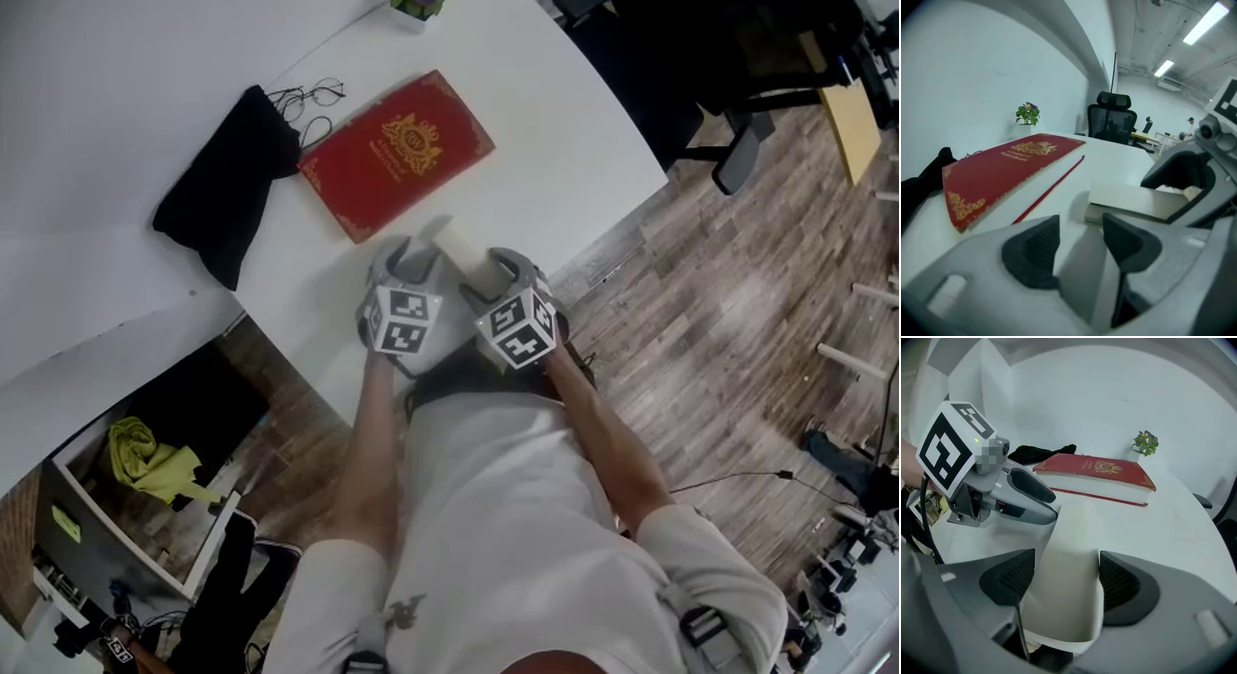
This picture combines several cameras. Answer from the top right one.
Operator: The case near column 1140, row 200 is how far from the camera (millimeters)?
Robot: 102
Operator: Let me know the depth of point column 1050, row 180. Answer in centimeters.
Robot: 15.3
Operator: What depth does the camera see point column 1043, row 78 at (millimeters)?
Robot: 438
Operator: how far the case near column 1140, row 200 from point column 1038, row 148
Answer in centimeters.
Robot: 19.4
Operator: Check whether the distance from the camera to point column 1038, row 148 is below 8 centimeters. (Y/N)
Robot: N
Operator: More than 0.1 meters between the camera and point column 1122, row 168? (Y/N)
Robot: Y
